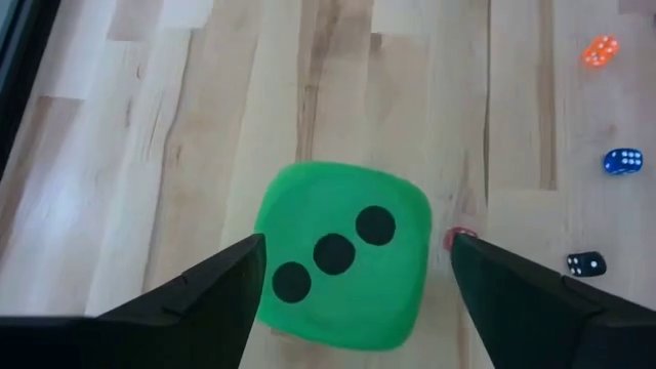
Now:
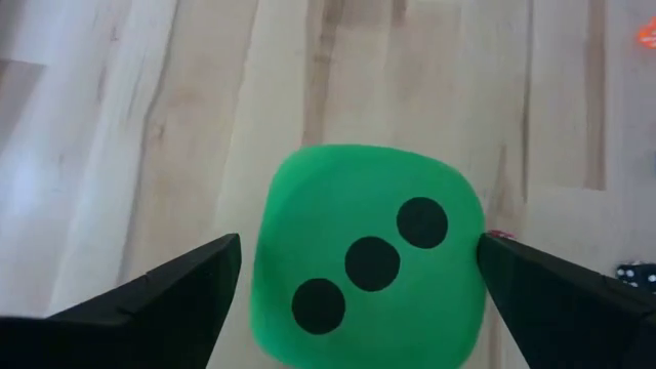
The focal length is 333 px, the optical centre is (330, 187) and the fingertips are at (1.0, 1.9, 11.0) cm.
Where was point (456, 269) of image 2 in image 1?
[399, 260]
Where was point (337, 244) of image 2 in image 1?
[308, 238]
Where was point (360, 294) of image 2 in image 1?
[323, 276]
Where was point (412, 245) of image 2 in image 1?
[365, 241]
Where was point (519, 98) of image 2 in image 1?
[480, 115]
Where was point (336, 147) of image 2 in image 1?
[316, 164]
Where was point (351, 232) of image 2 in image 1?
[319, 229]
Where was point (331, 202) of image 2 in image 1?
[306, 204]
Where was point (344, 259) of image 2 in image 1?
[312, 249]
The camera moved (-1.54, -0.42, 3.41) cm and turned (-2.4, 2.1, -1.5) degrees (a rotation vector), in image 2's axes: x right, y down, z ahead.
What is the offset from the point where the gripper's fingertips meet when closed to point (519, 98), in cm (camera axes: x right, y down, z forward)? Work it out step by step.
In image 1: (480, 115)
Lens distortion: small
Corrected for the turn = (480, 115) rotated by (2.4, -2.1, 1.5) degrees = (469, 105)
Parallax in x = 469 - 519 = -50 px
Pixels from centre = 469 - 330 = 139 px
Depth = (focal length * move right - pixels from centre * move ahead) / parallax = (333 * (-1.54) - 139 * 3.41) / (-50) = (-512.82 - 473.99) / (-50) = -986.81 / (-50) = 19.7 cm
Right of the camera = (x - centre x) * depth / focal length = (519 - 330) * 19.7 / 333 = 11.2 cm
Down from the camera = (y - centre y) * depth / focal length = (98 - 187) * 19.7 / 333 = -5.3 cm
From the fingertips = (right, down, depth) - fingertips = (11.2, -5.3, 19.7) - (1.0, 1.9, 11.0) = (10.2, -7.2, 8.7) cm
Between the fingers? no
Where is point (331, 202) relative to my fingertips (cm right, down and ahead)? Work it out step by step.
In image 1: (306, 204)
Lens distortion: small
Corrected for the turn = (306, 204) rotated by (2.4, -2.1, 1.5) degrees = (293, 189)
Parallax in x = 293 - 331 = -38 px
Pixels from centre = 293 - 330 = -37 px
Depth = (focal length * move right - pixels from centre * move ahead) / parallax = (333 * (-1.54) - (-37) * 3.41) / (-38) = (-512.82 - (-126.17)) / (-38) = -386.65 / (-38) = 10.2 cm
Right of the camera = (x - centre x) * depth / focal length = (331 - 330) * 10.2 / 333 = 0.0 cm
Down from the camera = (y - centre y) * depth / focal length = (202 - 187) * 10.2 / 333 = 0.5 cm
From the fingertips = (right, down, depth) - fingertips = (0.0, 0.5, 10.2) - (1.0, 1.9, 11.0) = (-1.0, -1.4, -0.8) cm
Between the fingers? maybe
